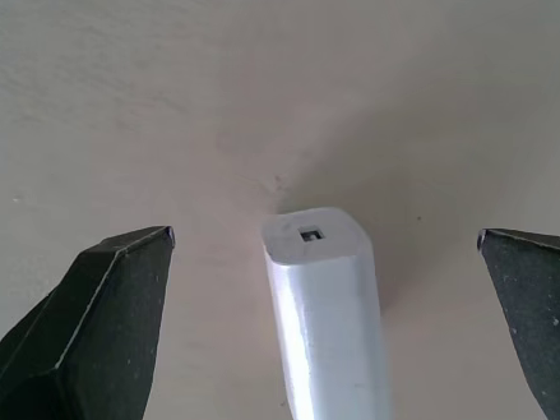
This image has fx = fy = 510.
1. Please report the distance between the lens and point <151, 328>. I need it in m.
I'd estimate 0.093m.
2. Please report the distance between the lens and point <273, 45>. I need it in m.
I'd estimate 0.133m.
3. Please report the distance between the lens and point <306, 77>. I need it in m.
I'd estimate 0.137m.
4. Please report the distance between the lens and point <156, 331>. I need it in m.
I'd estimate 0.097m.
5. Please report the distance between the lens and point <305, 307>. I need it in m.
I'd estimate 0.120m.
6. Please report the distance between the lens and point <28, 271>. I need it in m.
I'd estimate 0.139m.
